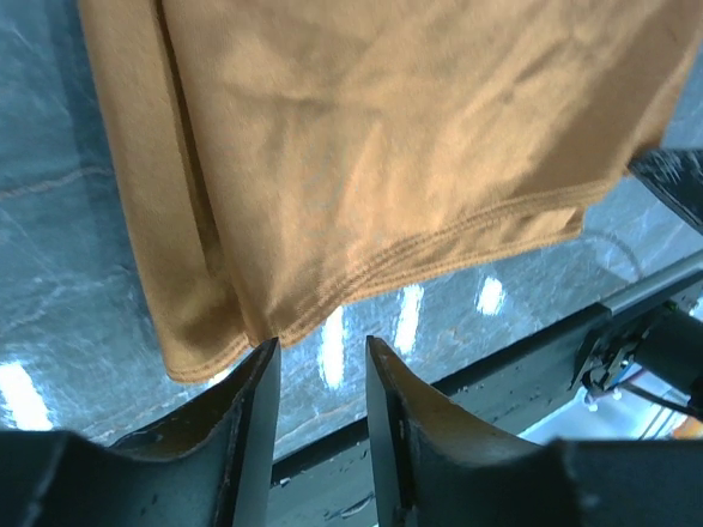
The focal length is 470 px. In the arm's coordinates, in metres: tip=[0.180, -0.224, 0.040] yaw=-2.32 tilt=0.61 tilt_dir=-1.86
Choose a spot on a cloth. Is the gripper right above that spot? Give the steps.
Cloth: pixel (321, 155)
Going straight down, the gripper lands at: (287, 310)
Offset right in the picture ~ 0.018 m
Offset up in the picture ~ 0.051 m
Picture right, in the arm's axes = (cos(yaw), sin(yaw)) = (cos(-2.32), sin(-2.32)) = (-0.681, -0.732)
Picture up, in the arm's axes = (-sin(yaw), cos(yaw)) = (0.732, -0.681)
Move = offset right * picture right + offset up * picture up = 0.018 * (-0.681, -0.732) + 0.051 * (0.732, -0.681) = (0.025, -0.048) m
Goal = tip + move = (0.180, -0.224) + (0.025, -0.048) = (0.205, -0.272) m
Length of the move = sqrt(0.025**2 + (-0.048)**2) = 0.054 m
Lined up (within 0.02 m)? 0.054 >= 0.02, so no
